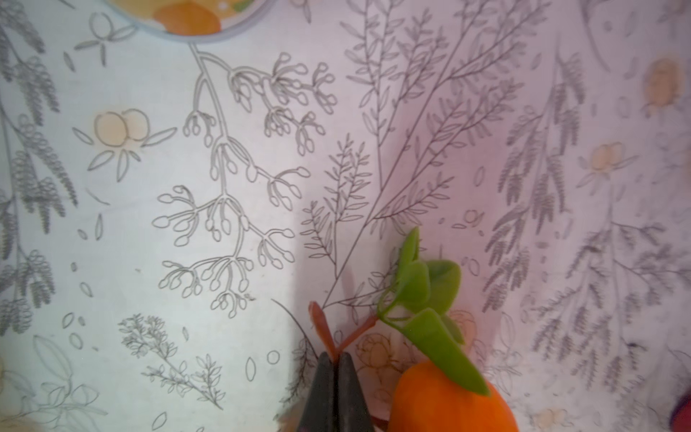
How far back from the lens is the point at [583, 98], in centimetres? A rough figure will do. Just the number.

10

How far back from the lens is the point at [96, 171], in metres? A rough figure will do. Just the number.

0.08

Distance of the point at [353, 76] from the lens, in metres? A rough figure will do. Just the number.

0.09

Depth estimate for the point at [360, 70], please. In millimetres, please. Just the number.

90

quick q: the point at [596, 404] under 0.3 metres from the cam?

yes

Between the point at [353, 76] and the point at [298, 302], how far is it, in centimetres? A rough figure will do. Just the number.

9

